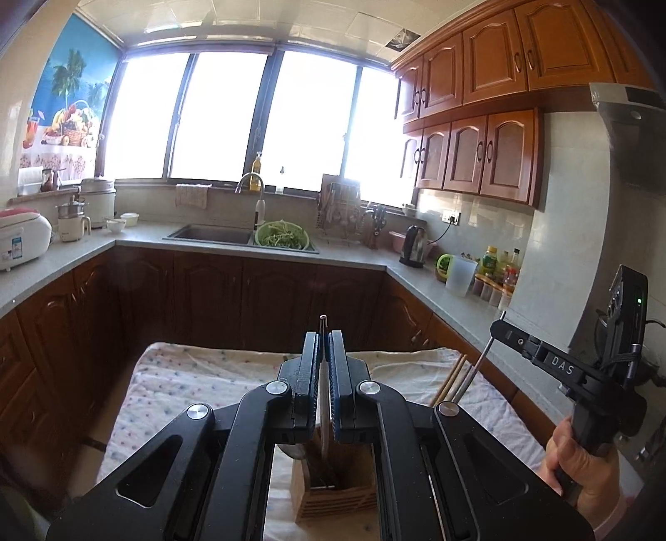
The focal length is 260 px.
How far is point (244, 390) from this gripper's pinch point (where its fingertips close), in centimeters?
37.2

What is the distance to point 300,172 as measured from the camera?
1.746 meters

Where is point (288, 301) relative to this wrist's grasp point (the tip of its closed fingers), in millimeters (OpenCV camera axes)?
(-157, 107, 1136)

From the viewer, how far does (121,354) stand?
3.579ft

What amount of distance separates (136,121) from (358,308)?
6.988 feet

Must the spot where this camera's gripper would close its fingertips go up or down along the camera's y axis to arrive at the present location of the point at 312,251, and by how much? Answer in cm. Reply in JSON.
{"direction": "up", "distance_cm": 14.3}

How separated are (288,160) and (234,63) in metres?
0.952

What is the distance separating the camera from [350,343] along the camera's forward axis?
141.0 centimetres

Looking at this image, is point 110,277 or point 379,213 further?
point 379,213

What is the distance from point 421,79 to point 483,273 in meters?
1.233

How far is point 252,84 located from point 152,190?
105.4 centimetres

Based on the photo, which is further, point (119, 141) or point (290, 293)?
point (119, 141)

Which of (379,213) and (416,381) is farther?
(379,213)

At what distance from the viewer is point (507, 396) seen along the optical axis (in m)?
0.492

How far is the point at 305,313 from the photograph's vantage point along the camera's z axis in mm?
1303

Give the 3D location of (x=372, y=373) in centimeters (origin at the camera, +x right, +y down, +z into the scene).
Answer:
(11.3, 21.8, 52.4)

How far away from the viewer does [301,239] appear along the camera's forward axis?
1.426 meters

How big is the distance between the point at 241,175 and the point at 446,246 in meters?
1.511

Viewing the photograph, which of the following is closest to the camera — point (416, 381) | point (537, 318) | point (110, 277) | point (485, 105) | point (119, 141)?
point (416, 381)

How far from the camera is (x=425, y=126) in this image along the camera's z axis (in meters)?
1.345

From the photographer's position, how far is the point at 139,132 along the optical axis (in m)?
1.387

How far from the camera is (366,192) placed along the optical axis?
6.171 feet

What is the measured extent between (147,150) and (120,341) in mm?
1380

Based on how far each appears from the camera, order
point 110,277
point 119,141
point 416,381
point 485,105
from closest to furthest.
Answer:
point 416,381
point 485,105
point 110,277
point 119,141

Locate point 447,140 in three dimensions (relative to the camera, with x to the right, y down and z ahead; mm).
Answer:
(715, -748, 1176)

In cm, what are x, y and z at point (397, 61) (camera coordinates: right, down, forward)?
(57.5, -158.5, 137.1)

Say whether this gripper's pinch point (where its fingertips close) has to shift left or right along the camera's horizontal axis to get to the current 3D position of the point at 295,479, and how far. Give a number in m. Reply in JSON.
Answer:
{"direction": "left", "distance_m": 0.027}
